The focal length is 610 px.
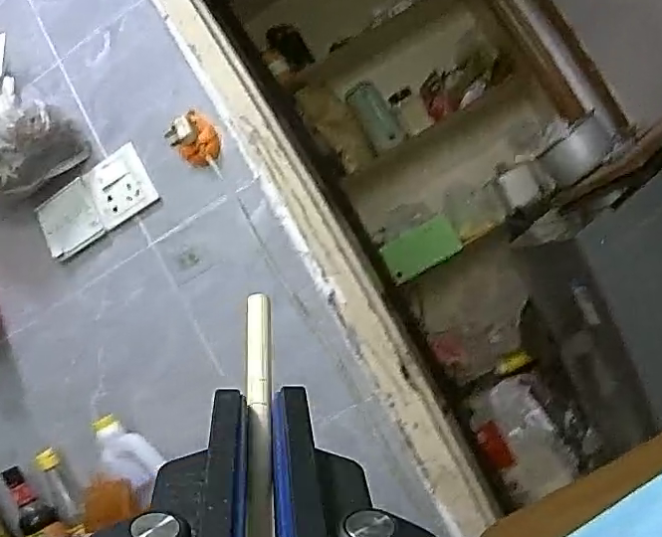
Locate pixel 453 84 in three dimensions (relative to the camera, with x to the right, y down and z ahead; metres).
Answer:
(0.428, -0.621, 1.997)

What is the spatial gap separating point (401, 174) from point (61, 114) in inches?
58.17

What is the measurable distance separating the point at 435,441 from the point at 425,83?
1569mm

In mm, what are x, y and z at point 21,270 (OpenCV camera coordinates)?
(-429, 5, 778)

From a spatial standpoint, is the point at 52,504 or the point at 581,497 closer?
the point at 581,497

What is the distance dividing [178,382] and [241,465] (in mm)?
693

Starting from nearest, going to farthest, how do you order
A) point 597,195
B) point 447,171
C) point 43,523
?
point 43,523 < point 597,195 < point 447,171

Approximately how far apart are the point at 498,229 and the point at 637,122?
0.575 m

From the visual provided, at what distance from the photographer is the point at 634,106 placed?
157.1cm

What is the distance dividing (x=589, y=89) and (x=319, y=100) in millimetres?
908

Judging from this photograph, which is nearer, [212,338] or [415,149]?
[212,338]

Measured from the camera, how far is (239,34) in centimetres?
162.0

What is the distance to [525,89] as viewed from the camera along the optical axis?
1.975 metres

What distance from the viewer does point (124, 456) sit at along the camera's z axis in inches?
27.26

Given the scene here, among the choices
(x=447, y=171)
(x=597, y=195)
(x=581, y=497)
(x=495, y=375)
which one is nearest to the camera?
(x=581, y=497)

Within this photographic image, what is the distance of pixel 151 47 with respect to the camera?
745mm

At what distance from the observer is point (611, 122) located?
1734mm

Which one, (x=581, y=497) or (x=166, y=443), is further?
(x=166, y=443)

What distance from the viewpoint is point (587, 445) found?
159.4 centimetres

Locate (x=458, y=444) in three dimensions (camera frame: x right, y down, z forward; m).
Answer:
(0.178, 0.239, 0.806)

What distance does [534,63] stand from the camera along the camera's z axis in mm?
1851

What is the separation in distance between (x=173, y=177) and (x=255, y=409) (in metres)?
0.672

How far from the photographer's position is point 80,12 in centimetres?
75.1
